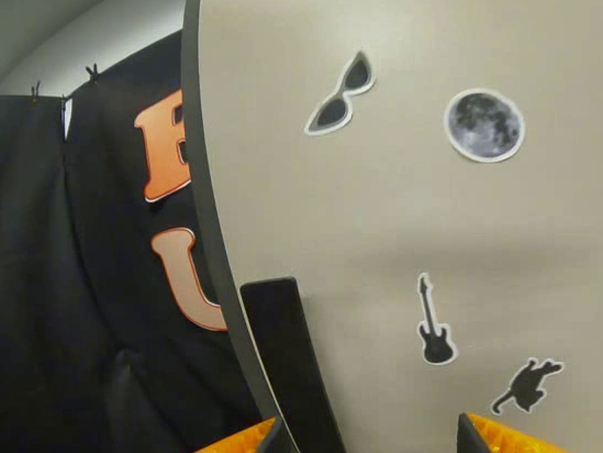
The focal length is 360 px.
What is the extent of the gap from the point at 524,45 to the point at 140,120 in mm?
958

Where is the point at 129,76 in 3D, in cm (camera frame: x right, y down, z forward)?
(-55.7, -54.6, 93.8)

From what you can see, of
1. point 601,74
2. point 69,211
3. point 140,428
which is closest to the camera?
point 601,74

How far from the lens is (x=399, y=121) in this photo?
0.181 m

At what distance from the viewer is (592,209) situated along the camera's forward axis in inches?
6.23

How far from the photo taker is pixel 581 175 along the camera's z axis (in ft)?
0.523

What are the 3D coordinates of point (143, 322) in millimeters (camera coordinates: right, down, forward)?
(-438, 274, 875)

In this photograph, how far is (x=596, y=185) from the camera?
0.516 ft

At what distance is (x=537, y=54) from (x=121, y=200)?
967 mm

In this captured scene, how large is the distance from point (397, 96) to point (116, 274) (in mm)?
929

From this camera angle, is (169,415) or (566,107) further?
(169,415)

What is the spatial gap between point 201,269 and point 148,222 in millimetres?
211

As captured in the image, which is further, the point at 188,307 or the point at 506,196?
the point at 188,307

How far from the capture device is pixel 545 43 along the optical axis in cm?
15.9

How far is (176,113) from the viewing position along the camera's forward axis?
2.790 feet

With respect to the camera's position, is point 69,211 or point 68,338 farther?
point 69,211

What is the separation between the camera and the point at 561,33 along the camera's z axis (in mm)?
156

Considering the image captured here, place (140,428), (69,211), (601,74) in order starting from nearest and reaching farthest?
(601,74), (140,428), (69,211)

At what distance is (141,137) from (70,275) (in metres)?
0.470

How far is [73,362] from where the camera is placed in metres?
0.788

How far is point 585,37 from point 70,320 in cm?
115.4

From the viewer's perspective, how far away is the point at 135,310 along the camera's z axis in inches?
34.60

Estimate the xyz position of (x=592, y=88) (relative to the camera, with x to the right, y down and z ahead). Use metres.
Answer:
(0.170, -0.110, 0.154)
